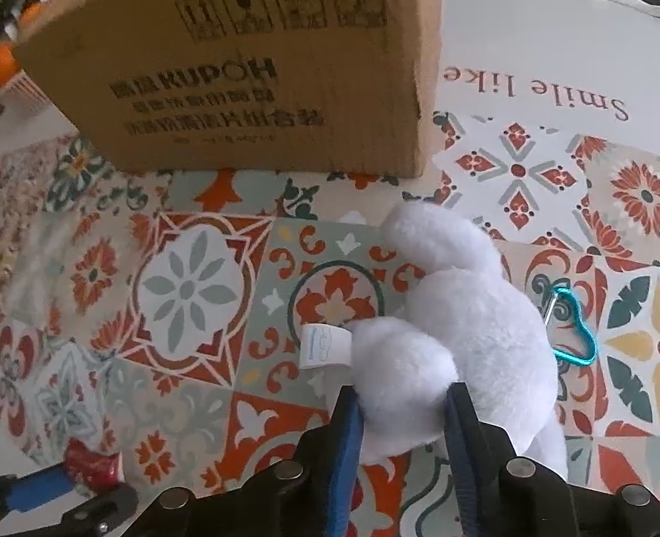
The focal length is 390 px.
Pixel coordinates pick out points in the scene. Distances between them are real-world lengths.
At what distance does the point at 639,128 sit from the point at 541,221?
0.432 ft

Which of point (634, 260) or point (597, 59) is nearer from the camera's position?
point (634, 260)

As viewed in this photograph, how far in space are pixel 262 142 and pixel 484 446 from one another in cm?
18.6

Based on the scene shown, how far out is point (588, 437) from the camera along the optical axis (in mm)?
142

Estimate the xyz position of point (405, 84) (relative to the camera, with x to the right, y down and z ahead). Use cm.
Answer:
(2.8, -7.6, 14.2)

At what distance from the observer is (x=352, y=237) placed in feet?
0.683

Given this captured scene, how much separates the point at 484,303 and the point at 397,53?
9.8 cm

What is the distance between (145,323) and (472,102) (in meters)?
0.253

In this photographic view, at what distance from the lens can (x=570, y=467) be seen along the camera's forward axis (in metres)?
0.139

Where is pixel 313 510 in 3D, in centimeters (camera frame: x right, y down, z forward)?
(-0.5, 4.9, 6.8)

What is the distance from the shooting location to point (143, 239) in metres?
0.242

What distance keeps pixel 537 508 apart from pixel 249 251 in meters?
0.193

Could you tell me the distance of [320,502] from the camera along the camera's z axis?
0.069m

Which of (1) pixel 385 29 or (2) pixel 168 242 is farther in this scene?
(2) pixel 168 242

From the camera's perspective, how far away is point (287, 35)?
130 mm

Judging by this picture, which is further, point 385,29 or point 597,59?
point 597,59

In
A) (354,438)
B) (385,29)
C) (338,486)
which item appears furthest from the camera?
(385,29)

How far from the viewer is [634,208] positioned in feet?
0.590

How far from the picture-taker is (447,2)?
287mm

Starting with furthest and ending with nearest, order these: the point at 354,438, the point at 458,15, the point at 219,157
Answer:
the point at 458,15
the point at 219,157
the point at 354,438

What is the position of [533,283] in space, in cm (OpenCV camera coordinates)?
(10.3, 0.7, 17.8)

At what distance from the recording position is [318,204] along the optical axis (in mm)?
221

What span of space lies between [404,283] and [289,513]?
141 mm
